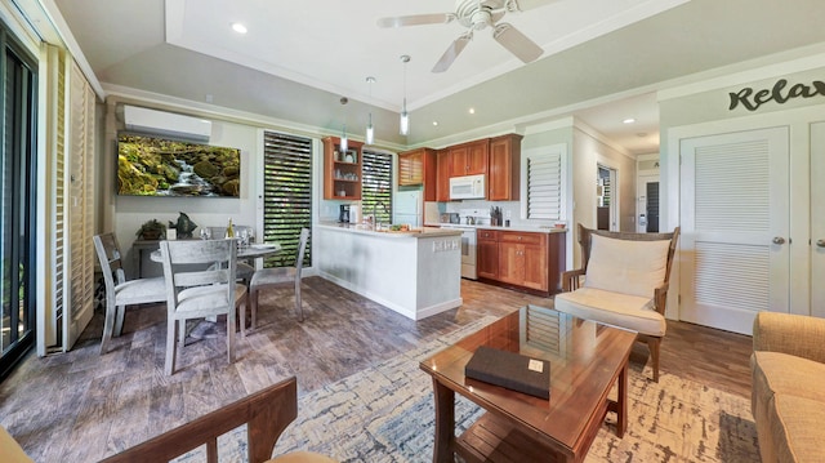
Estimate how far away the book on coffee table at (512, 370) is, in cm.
122.7
